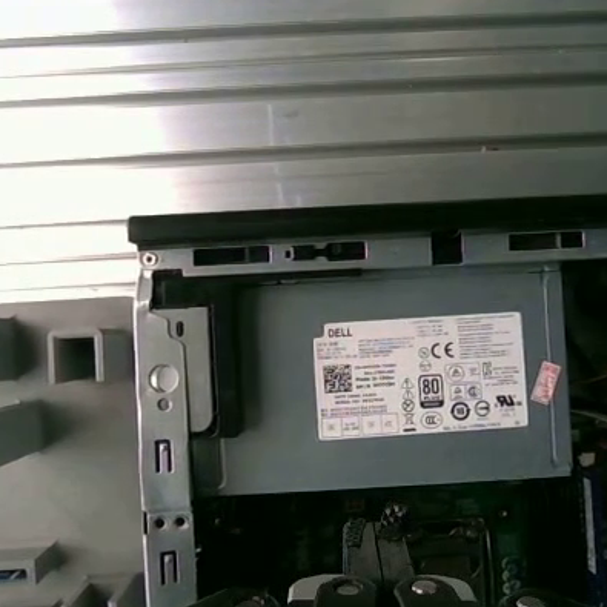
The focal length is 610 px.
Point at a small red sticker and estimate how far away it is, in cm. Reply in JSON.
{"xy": [547, 378], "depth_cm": 22.4}
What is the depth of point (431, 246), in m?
0.21
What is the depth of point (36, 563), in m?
0.35
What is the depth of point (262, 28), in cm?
38.3
